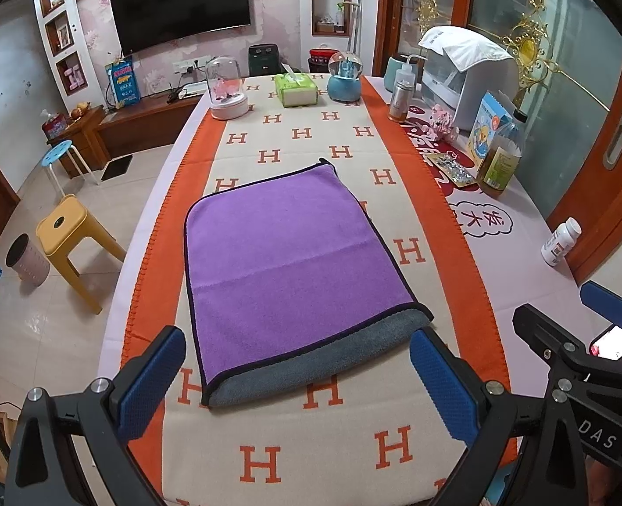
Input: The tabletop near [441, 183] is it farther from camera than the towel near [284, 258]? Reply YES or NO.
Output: YES.
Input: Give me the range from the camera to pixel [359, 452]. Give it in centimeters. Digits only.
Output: 23.9
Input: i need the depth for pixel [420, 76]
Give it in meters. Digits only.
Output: 0.770
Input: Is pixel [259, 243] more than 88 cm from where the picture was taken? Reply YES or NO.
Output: NO.
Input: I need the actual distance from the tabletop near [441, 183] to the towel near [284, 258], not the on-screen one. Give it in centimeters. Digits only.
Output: 36.6
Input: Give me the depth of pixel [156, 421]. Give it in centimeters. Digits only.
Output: 24.1
